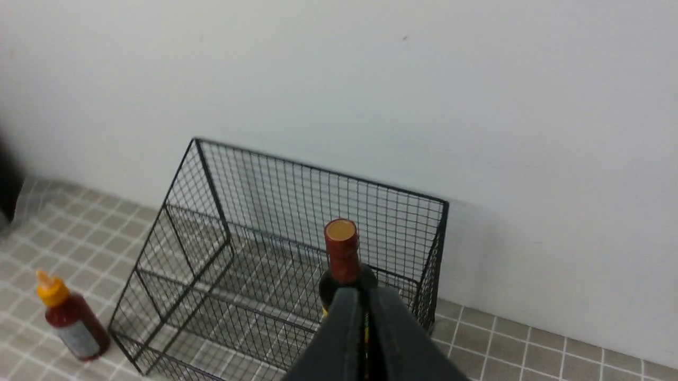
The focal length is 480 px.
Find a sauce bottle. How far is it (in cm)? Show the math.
Position in the image: (69, 315)
Edges: (37, 271), (99, 356)
Span in the image = √((99 − 37)² + (356 − 271)²) = 105 px
Physical span ≈ 15.9 cm
Depth = focal length × physical span ÷ span in the image = 480 × 15.9 ÷ 105 = 72.7 cm
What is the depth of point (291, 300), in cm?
77.0
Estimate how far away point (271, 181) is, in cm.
72.8
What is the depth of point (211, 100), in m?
0.657
